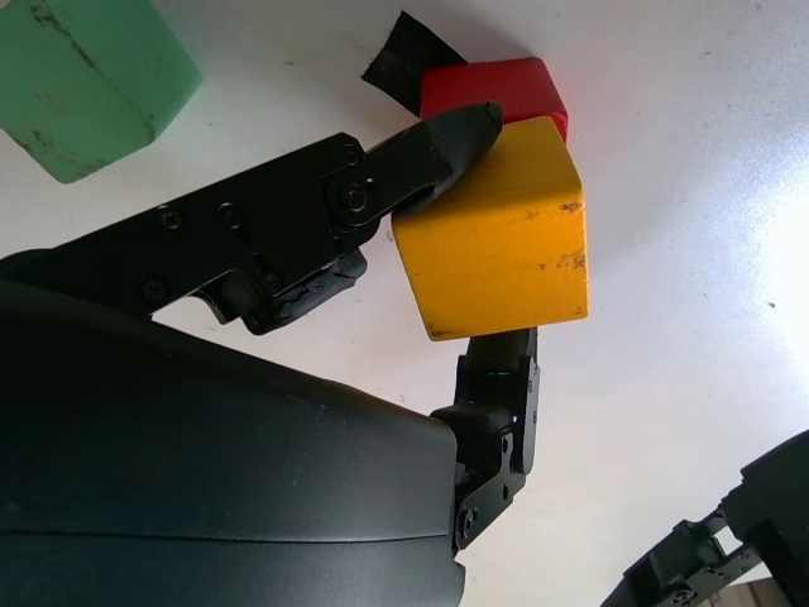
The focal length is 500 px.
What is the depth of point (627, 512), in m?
0.451
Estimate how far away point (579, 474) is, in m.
0.406
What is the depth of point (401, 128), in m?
0.206
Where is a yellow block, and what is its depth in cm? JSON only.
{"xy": [496, 253], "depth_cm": 11.4}
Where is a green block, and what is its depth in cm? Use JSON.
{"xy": [96, 75], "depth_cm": 14.7}
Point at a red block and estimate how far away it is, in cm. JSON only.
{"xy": [518, 82], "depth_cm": 16.8}
